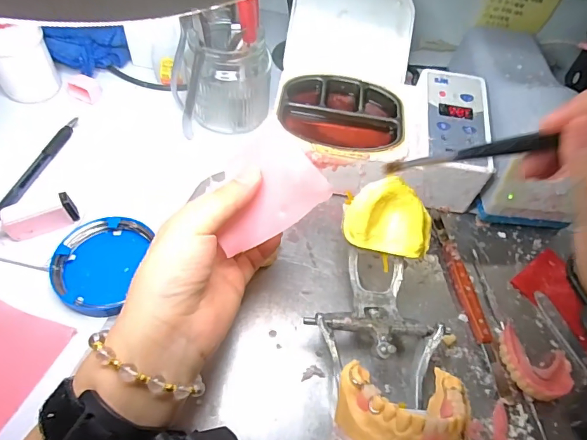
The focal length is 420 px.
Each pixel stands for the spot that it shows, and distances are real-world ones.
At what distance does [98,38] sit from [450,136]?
0.359 metres

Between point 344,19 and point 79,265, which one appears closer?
point 79,265

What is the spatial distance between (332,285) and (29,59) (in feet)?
1.128

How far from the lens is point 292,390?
11.30 inches

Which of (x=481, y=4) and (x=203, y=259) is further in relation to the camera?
(x=481, y=4)

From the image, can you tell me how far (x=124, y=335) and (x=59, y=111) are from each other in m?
0.315

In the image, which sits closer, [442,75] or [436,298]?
[436,298]

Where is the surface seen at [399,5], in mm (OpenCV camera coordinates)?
(109, -220, 444)

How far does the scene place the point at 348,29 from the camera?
443 millimetres

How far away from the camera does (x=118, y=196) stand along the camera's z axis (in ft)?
1.299

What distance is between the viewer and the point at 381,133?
1.250ft

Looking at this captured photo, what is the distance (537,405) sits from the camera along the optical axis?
29.5 cm

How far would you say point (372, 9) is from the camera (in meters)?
0.445

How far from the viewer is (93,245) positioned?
33.8cm

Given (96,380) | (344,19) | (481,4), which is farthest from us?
(481,4)

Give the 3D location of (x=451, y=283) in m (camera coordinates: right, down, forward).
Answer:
(0.131, 0.053, 0.347)

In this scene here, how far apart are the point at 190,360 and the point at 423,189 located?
247 mm

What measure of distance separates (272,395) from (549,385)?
198 millimetres

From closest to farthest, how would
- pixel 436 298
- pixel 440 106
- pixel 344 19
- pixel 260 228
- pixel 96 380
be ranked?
pixel 96 380
pixel 260 228
pixel 436 298
pixel 440 106
pixel 344 19

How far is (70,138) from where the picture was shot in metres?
0.405

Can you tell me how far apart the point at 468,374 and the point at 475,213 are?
152 millimetres

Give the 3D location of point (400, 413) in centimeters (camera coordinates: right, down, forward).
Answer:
(5.0, 9.2, 19.5)

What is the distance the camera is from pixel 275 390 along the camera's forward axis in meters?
0.286
